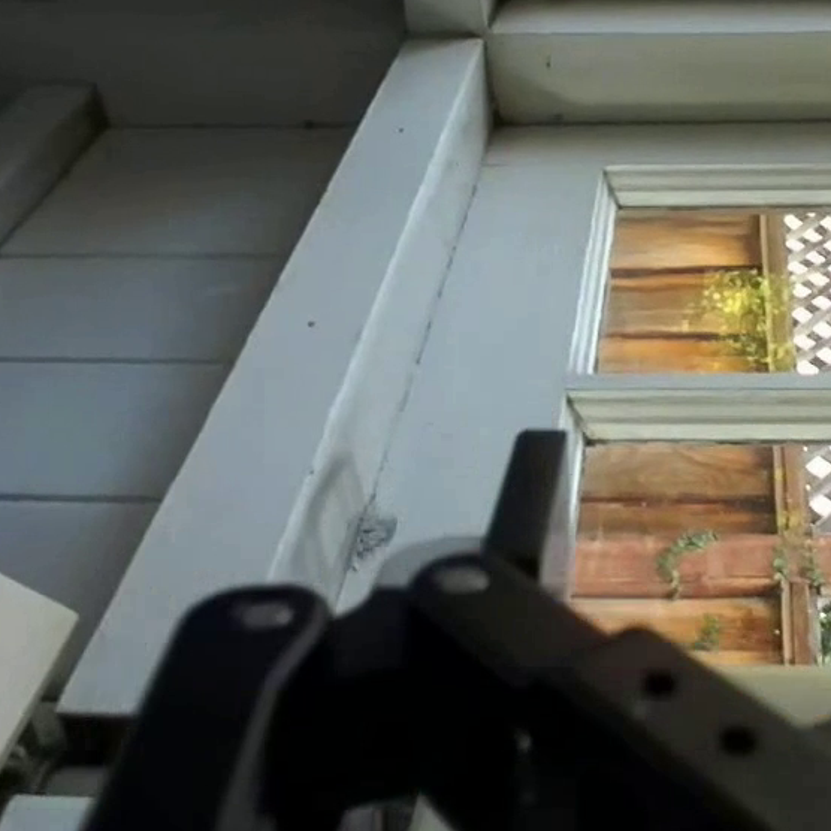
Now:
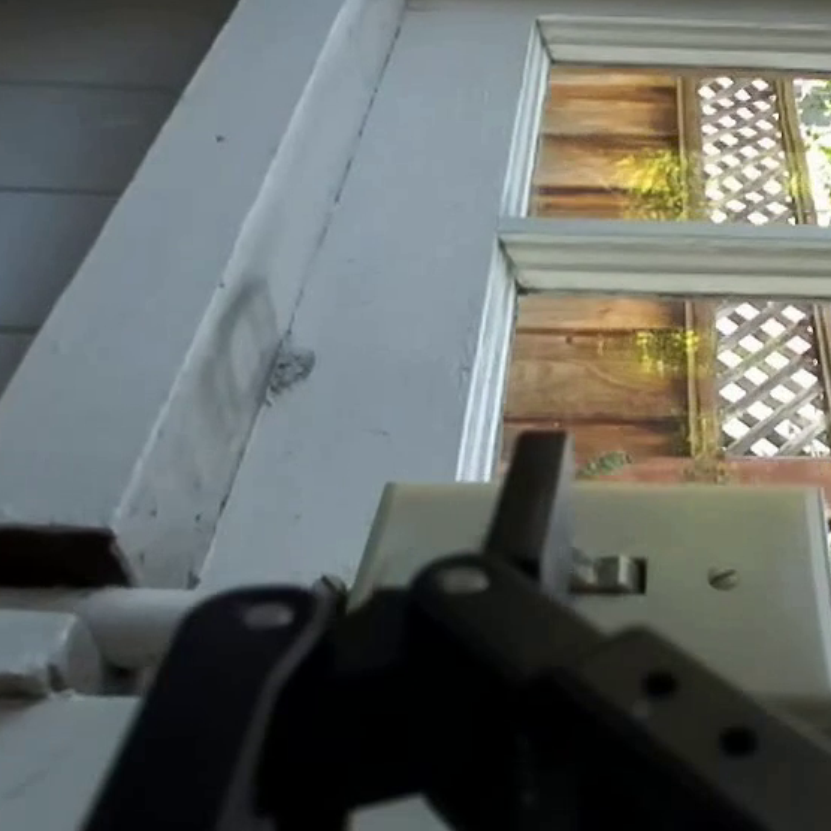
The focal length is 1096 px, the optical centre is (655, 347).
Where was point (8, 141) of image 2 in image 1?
[127, 313]
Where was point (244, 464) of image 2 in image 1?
hidden
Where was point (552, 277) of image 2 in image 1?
[617, 429]
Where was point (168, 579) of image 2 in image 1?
hidden
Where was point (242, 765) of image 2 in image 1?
on the gripper
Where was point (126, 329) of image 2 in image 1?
[227, 516]
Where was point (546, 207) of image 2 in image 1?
[612, 358]
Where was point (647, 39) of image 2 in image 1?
[709, 183]
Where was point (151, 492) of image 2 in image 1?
hidden
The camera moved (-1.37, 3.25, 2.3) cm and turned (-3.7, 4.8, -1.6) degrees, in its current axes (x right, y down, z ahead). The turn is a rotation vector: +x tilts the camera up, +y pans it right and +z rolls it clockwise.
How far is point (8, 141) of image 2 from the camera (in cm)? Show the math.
In image 1: (127, 313)
Lens distortion: small
Without the rotation = (127, 313) rotated by (3.7, -4.8, 1.6) degrees = (8, 222)
Shift in y = 222 − 141 = 81 px
Pixels from centre = 222 − 347 = -125 px
Depth = (focal length × move down − pixels from centre × move ahead) / shift = (1096 × 3.25 − (-125) × 2.3) / 81 = (3562 − (-287.5)) / 81 = 3849.5 / 81 = 47.5 cm
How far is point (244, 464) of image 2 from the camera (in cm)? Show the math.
In image 1: hidden, so can't triangulate
Depth by eye ≈ 34.0 cm
